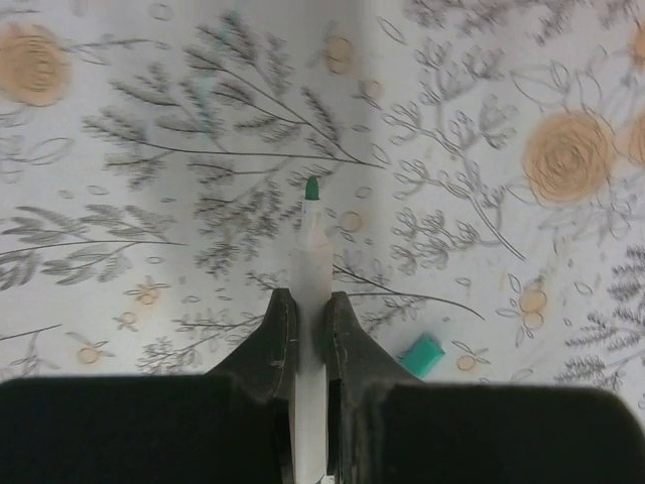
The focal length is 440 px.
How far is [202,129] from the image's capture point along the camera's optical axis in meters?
0.177

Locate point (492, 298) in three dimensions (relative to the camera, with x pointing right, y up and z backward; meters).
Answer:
(0.079, -0.026, -0.202)

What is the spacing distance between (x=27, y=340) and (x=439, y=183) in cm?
19.7

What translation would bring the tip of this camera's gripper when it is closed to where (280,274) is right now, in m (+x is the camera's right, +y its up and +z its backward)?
(-0.016, 0.005, -0.044)

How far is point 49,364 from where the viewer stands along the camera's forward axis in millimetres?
198

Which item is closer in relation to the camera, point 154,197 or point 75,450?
point 75,450

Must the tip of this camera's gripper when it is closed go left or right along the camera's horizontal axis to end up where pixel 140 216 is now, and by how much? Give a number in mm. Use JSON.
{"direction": "left", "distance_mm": 74}

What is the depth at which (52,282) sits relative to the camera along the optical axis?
189mm

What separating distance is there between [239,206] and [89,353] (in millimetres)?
99

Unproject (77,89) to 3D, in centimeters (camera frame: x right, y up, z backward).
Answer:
(-9.7, 6.0, -17.0)

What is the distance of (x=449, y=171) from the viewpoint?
187mm

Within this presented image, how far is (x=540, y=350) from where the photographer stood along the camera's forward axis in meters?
0.211

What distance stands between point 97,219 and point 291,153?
87 millimetres

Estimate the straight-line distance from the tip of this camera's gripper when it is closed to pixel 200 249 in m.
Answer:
0.066

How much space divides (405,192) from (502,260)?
5.6 cm

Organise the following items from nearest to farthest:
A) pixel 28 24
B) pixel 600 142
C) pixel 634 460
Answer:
pixel 634 460
pixel 28 24
pixel 600 142

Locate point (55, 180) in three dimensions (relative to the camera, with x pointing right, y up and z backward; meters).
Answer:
(-0.111, 0.025, -0.178)

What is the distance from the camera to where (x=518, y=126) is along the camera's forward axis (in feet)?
0.603

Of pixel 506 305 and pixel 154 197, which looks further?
pixel 506 305

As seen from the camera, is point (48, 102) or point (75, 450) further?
point (48, 102)

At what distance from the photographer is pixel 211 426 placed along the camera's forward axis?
4.3 centimetres

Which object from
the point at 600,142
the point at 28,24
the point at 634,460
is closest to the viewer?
the point at 634,460

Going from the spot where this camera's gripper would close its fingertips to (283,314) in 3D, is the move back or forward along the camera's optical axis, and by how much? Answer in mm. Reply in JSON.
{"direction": "back", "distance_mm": 33}

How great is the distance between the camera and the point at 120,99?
0.172m

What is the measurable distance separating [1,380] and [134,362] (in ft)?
0.220

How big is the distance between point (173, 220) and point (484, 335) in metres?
0.152

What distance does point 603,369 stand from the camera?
21.5 cm
